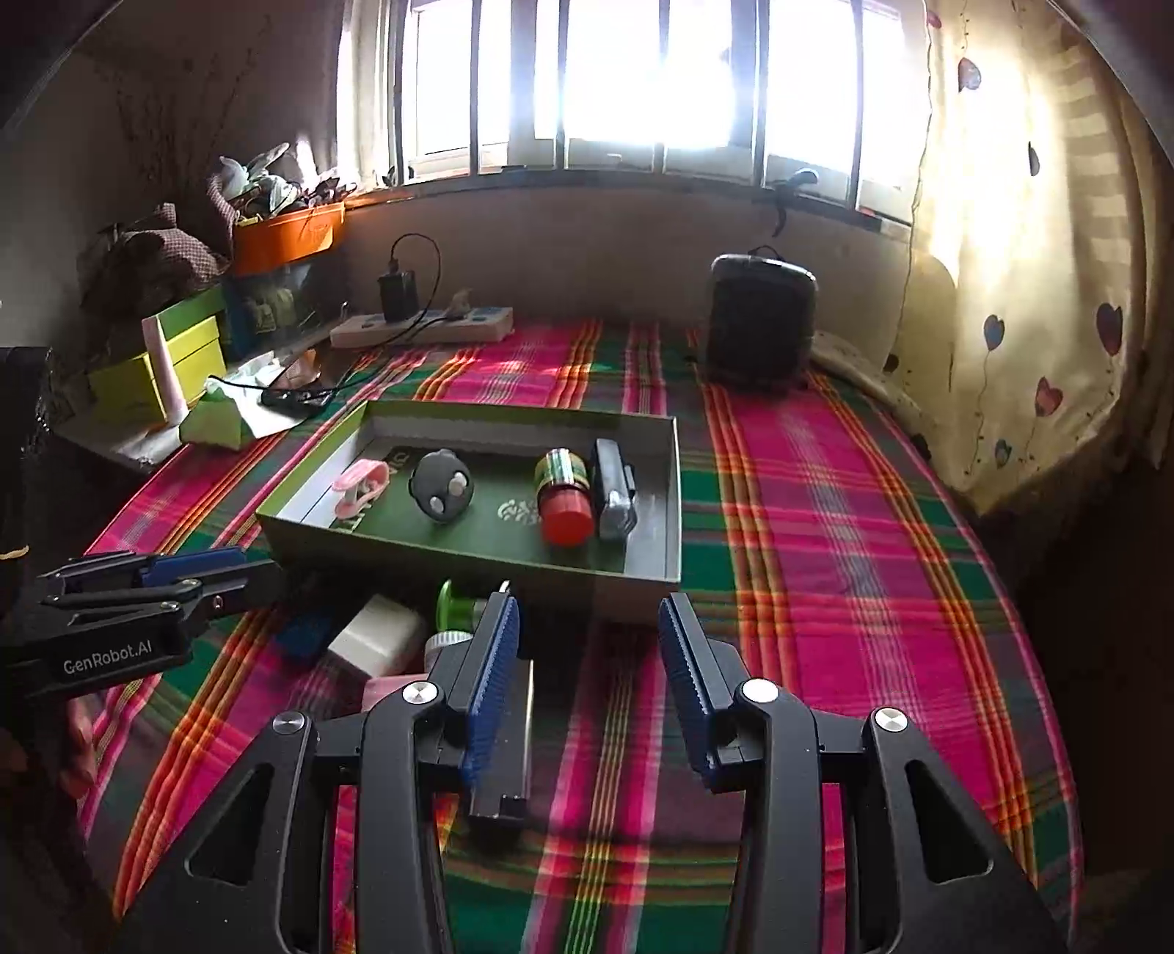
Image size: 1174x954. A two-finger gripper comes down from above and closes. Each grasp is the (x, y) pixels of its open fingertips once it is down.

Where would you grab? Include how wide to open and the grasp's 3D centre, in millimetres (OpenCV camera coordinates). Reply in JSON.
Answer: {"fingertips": [[403, 490], [495, 506]], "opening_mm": 67, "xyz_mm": [-86, 4, 275]}

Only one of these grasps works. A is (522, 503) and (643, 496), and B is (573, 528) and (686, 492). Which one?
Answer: A

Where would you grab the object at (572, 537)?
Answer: [[519, 501], [650, 503]]

